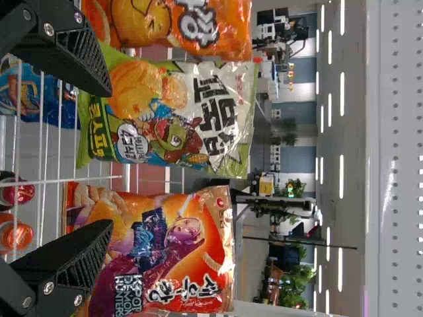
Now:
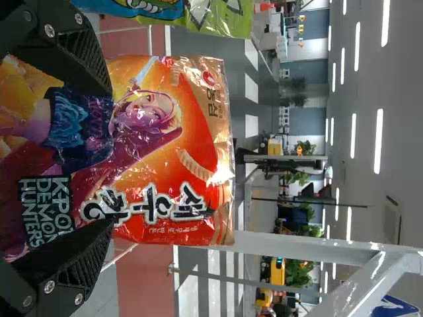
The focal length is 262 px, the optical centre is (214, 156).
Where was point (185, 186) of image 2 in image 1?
[206, 276]
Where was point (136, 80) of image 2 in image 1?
[179, 212]
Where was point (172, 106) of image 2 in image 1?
[199, 225]
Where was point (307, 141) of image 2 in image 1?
[298, 179]
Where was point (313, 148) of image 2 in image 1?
[304, 186]
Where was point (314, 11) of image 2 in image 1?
[303, 59]
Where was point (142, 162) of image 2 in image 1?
[182, 262]
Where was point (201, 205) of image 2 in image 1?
[214, 287]
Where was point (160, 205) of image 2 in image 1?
[191, 289]
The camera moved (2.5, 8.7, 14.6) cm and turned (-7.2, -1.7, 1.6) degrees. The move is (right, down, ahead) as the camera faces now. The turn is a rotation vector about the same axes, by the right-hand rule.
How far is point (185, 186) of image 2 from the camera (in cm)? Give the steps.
Same point in image 1: (206, 276)
Lens distortion: small
Without the rotation = (206, 276) rotated by (7.2, 1.7, -1.6) degrees = (217, 238)
Parallax in y = 238 - 186 = 52 px
Pixels from centre = 238 - 156 = 82 px
Depth = (focal length · move down - pixels from centre · move ahead) / parallax = (262 · 8.7 - 82 · 14.6) / 52 = (2279.4 - 1197.2) / 52 = 1082.2 / 52 = 20.8 cm
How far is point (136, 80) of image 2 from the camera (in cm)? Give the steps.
Same point in image 1: (179, 212)
Lens distortion: small
Without the rotation = (179, 212) rotated by (7.2, 1.7, -1.6) degrees = (189, 179)
Parallax in y = 179 - 80 = 99 px
Pixels from centre = 179 - 156 = 23 px
Depth = (focal length · move down - pixels from centre · move ahead) / parallax = (262 · 8.7 - 23 · 14.6) / 99 = (2279.4 - 335.8) / 99 = 1943.6 / 99 = 19.6 cm
